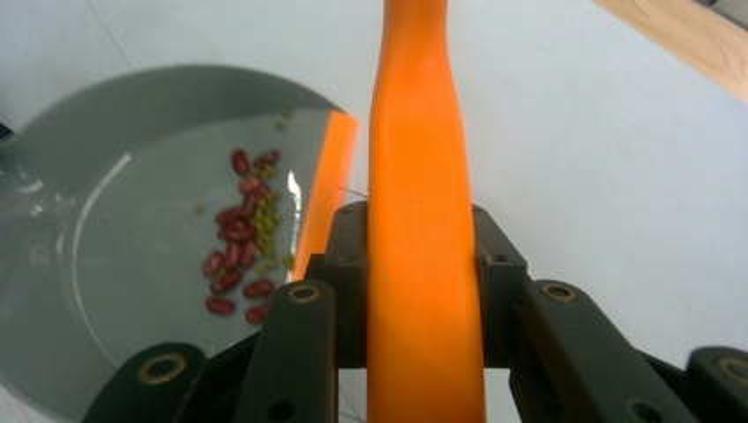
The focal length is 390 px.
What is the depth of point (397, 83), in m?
0.10
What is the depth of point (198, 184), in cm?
21.3
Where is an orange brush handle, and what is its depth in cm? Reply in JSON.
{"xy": [424, 355], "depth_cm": 7.2}
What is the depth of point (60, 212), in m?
0.20
